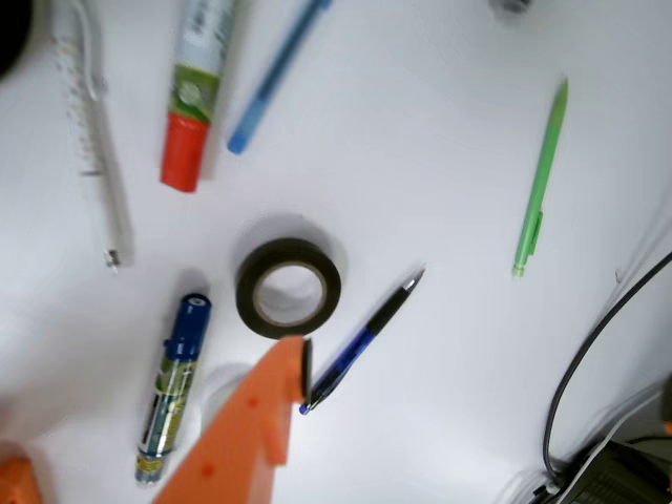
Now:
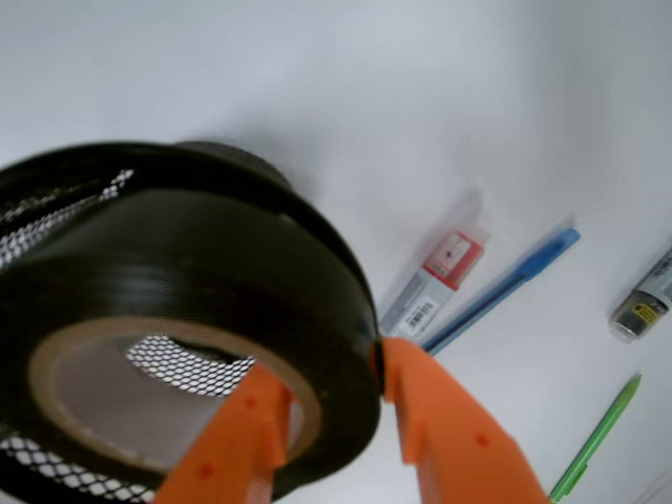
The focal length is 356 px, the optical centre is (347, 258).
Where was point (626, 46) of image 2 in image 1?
out of view
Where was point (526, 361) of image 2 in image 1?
[406, 82]
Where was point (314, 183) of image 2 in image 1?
out of view
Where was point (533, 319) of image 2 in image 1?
[389, 16]
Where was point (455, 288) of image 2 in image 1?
out of view
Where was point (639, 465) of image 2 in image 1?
[619, 204]
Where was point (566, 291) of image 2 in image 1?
out of view
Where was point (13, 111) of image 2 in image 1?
out of view
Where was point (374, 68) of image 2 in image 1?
out of view
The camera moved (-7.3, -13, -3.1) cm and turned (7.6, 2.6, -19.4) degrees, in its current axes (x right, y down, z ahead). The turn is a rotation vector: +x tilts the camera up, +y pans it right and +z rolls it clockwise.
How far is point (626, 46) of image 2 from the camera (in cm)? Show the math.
Match in image 1: out of view, so can't triangulate
Depth by eye: about 19.1 cm
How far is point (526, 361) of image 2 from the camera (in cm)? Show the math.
Match in image 1: (406, 82)
Lens distortion: small
Corrected for the turn = (406, 82) rotated by (-7.6, -2.6, 19.4) degrees = (431, 163)
Shift in y = 163 - 361 = -198 px
Pixels from centre = 163 - 258 = -95 px
Depth = (focal length * move down - pixels from centre * move ahead) / shift = (356 * (-13) - (-95) * (-3.1)) / (-198) = (-4628 - 294.5) / (-198) = -4922.5 / (-198) = 24.9 cm
